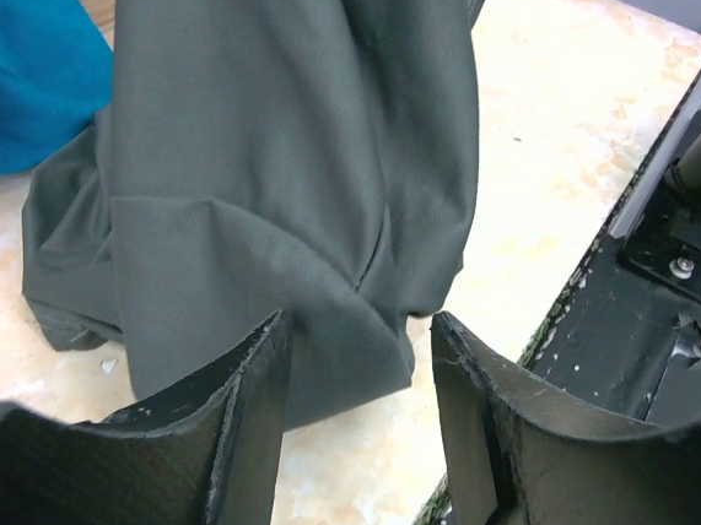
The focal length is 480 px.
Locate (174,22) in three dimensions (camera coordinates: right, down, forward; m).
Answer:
(-0.053, -0.072, 0.143)

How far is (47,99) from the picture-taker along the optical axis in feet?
0.962

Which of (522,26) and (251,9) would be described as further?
(522,26)

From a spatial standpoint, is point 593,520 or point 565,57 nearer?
point 593,520

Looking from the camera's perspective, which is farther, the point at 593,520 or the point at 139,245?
the point at 139,245

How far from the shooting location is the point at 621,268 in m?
0.302

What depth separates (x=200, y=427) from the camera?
0.225 ft

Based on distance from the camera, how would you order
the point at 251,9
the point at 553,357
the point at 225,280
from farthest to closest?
1. the point at 553,357
2. the point at 225,280
3. the point at 251,9

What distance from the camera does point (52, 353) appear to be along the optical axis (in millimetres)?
248

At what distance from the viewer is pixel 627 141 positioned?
0.377 m

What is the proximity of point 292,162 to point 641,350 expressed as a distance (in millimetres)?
230

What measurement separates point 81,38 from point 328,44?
288 mm

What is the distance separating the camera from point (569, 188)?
342mm

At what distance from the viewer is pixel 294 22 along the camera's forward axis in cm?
14.4

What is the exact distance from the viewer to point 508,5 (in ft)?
1.584

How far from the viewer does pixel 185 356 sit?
0.181 metres

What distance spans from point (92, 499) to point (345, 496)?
0.193 meters

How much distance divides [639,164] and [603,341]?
0.170m

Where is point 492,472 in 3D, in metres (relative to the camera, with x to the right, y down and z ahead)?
(0.024, 0.036, 0.081)

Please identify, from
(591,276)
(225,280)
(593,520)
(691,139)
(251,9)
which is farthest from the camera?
(691,139)

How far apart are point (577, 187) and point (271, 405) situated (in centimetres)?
30.5

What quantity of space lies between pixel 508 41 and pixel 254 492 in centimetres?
46.2

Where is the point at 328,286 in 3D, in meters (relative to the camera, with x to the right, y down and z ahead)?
(-0.007, 0.008, 0.156)
